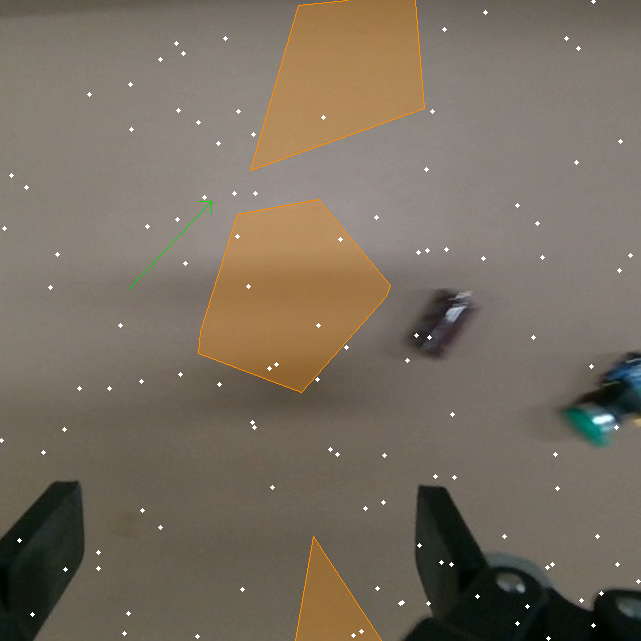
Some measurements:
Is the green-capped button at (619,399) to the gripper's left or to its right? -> right
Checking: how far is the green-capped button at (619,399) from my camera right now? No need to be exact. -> 17 inches
